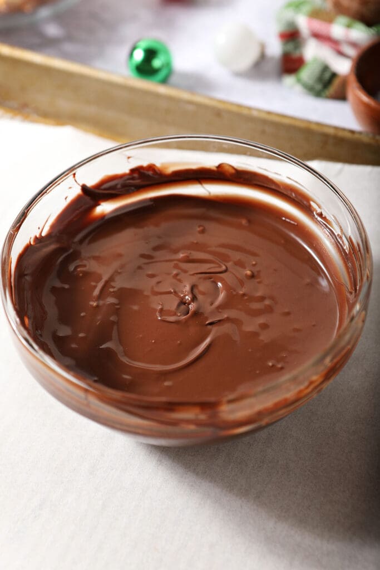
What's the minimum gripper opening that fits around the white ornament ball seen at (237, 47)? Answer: 1.2 inches
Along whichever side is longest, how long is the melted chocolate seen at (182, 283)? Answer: 5.9 inches
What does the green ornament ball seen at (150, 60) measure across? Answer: 1.1 inches
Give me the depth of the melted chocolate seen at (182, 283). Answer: 18.4 inches
